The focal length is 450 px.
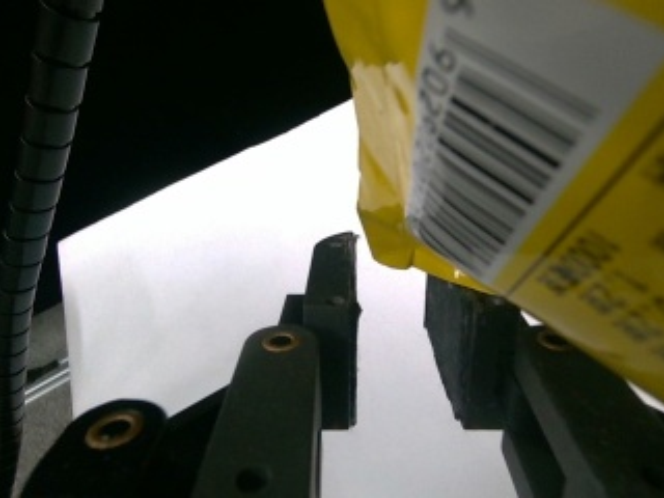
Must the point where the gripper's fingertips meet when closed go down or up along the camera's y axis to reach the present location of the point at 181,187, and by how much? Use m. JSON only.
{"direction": "up", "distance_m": 0.060}

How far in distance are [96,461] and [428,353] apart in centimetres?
19.2

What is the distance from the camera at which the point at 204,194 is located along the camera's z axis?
38.6 cm

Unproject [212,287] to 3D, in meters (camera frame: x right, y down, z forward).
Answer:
(-0.079, 0.026, 0.305)

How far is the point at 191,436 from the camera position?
63 mm

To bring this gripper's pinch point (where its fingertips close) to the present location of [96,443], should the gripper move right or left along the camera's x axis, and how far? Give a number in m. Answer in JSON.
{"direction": "left", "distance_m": 0.044}

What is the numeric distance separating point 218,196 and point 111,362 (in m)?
0.154

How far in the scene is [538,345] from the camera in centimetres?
7.1

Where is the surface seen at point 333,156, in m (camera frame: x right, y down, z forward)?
(0.001, -0.077, 0.376)

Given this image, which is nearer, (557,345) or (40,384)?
(557,345)

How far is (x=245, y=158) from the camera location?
40.7cm

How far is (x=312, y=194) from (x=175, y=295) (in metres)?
0.122

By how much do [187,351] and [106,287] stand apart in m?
0.105

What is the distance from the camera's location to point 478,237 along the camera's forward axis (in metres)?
0.068

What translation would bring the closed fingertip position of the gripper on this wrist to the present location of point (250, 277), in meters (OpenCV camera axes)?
(-0.069, 0.012, 0.191)

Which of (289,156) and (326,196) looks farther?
(289,156)

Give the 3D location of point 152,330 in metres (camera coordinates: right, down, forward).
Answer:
(-0.113, 0.052, 0.292)

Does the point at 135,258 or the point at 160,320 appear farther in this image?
the point at 135,258

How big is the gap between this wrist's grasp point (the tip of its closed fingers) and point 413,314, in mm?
142

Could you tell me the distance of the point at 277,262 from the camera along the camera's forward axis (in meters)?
0.305

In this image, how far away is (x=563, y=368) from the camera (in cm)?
6.5

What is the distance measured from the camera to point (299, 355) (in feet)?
0.229

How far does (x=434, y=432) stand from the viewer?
7.87 inches

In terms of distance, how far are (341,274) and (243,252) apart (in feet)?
0.787

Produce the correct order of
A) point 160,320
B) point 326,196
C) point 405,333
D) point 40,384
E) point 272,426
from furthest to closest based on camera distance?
point 40,384
point 326,196
point 160,320
point 405,333
point 272,426

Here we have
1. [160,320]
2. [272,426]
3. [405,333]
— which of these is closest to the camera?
[272,426]
